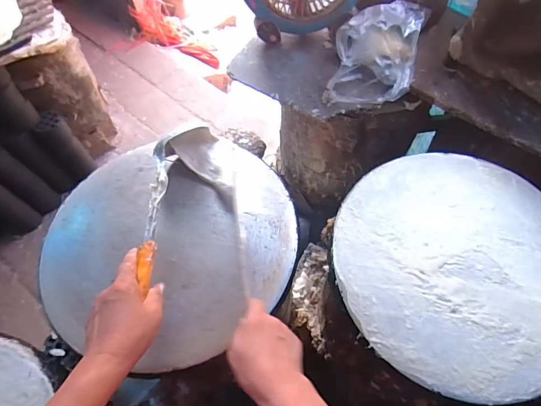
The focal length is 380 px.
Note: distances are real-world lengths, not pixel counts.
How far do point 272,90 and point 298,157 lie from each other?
0.908 feet

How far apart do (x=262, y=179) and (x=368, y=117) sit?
0.258 m

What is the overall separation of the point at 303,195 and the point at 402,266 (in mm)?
603

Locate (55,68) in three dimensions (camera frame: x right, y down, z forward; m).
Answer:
(-0.730, -0.460, 1.356)

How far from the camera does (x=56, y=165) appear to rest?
5.161ft

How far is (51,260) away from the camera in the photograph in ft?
1.937

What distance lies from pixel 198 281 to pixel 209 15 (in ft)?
7.817

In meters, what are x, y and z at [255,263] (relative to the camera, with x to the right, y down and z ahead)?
(-0.019, 0.088, 0.550)

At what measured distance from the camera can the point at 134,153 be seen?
68.0cm

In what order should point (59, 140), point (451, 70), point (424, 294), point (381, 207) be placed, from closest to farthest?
point (424, 294) → point (381, 207) → point (451, 70) → point (59, 140)

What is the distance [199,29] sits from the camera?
244.5 cm

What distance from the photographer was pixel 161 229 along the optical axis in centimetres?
58.4

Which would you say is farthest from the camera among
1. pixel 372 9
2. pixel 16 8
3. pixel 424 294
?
pixel 16 8

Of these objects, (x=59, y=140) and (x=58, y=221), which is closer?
(x=58, y=221)

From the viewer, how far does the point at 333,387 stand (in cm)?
115.4

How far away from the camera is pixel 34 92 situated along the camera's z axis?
135.4 centimetres

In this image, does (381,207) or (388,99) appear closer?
(381,207)

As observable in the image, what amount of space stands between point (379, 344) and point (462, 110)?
45.0 cm

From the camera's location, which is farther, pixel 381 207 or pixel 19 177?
pixel 19 177

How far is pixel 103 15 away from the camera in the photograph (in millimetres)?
2216

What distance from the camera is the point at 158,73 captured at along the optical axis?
6.866ft

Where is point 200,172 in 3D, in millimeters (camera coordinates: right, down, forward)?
(-111, -50, 619)

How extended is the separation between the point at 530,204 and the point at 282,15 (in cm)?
55.7
